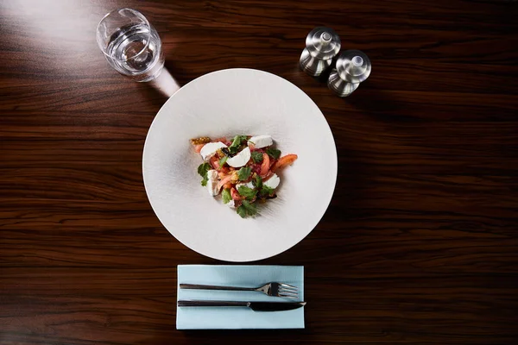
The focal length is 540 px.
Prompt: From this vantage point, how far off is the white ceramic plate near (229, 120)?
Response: Depth: 86.9 cm.

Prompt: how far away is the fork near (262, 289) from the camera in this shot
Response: Estimated at 88.0 cm.

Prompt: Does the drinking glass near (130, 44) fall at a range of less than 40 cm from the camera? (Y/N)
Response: N

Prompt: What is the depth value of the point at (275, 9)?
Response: About 92.1 cm.

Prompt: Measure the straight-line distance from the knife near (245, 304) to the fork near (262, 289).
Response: Around 3.8 cm, point to point.

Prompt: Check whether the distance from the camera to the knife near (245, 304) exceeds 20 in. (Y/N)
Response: Y

